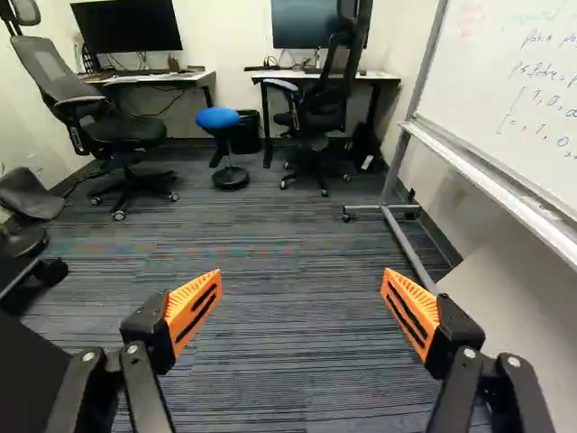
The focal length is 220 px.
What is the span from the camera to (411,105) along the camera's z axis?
43.20 inches

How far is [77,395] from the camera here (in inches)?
3.22

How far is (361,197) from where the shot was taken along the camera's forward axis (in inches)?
70.81

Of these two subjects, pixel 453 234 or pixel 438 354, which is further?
pixel 453 234

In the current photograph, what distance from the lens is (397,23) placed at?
184.6 centimetres

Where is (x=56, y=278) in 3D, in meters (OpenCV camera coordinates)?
(-1.293, 0.284, 1.113)

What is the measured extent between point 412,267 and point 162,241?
155.5cm

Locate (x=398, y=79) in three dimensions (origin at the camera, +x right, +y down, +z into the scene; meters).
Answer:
(0.856, -1.218, 1.771)

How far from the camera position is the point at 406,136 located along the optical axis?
1188 mm

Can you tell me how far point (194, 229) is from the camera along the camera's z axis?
1.47 meters

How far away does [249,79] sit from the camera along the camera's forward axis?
2.16 metres

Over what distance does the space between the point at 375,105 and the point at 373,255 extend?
1722 mm

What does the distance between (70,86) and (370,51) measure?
239.6 centimetres

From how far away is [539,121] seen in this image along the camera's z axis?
1.740 feet

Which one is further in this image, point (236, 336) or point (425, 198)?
point (425, 198)

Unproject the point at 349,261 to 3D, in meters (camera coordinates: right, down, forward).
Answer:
(0.316, 0.212, 1.278)

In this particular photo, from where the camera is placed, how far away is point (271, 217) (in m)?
1.58

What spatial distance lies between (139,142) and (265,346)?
1.43m

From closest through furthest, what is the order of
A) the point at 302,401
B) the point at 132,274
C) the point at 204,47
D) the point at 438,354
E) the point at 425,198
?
the point at 438,354, the point at 302,401, the point at 132,274, the point at 425,198, the point at 204,47

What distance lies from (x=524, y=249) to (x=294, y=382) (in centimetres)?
95.1

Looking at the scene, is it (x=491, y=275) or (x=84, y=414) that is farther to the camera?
(x=491, y=275)

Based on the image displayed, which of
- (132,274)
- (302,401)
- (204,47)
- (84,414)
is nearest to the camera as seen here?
(84,414)

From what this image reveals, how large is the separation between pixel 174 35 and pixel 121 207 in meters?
1.52
